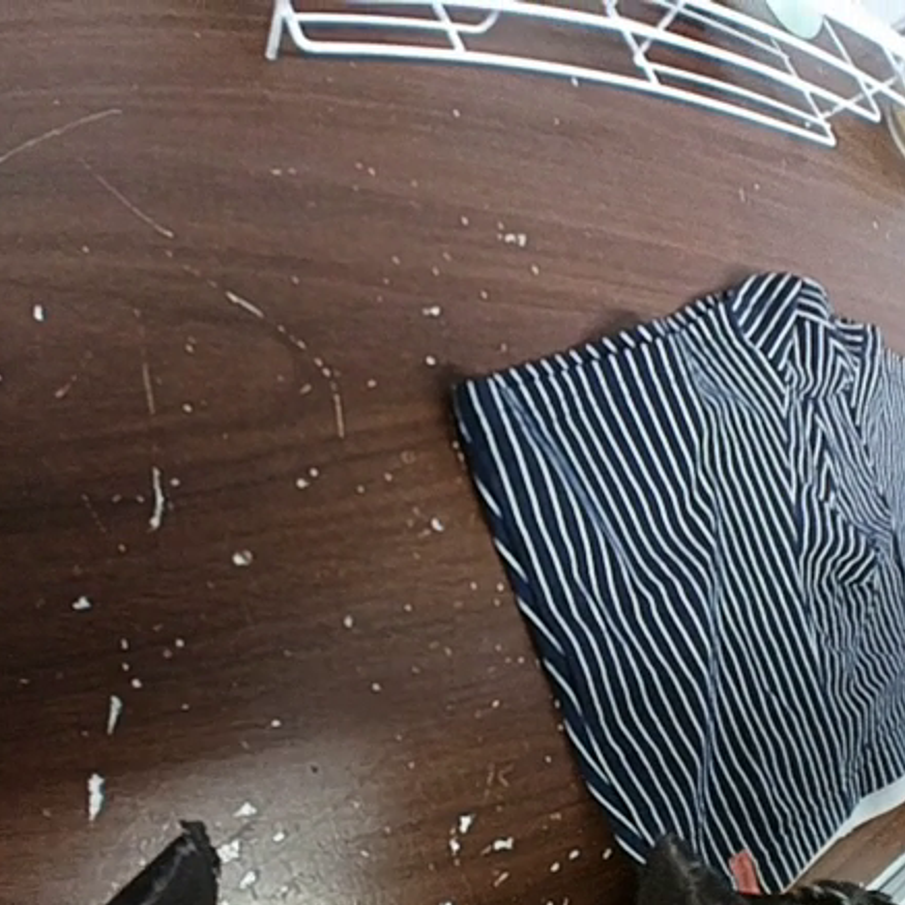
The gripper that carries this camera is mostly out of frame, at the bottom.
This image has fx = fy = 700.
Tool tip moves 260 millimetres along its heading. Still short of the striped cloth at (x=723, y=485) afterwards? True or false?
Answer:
false
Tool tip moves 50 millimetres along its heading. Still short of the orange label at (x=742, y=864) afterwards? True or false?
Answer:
true
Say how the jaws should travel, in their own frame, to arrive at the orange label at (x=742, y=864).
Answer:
125 millimetres to the right / 138 millimetres down / 94 millimetres forward
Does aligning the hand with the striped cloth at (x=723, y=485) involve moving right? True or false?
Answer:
true
